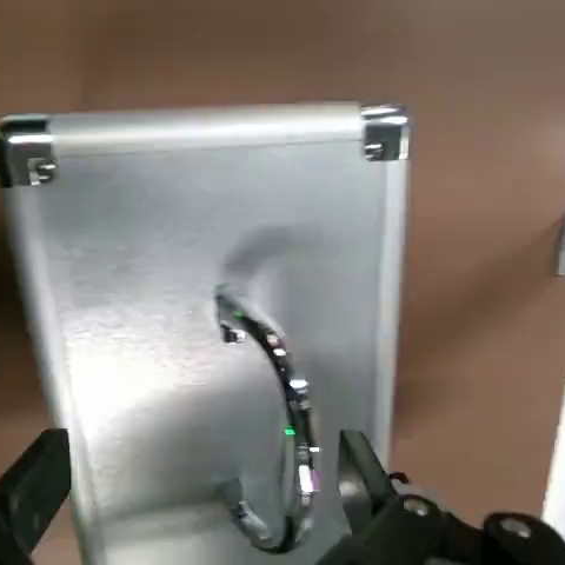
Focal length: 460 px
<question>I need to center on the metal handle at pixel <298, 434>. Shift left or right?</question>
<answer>right</answer>
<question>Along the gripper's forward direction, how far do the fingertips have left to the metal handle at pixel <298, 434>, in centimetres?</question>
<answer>0.9 cm</answer>
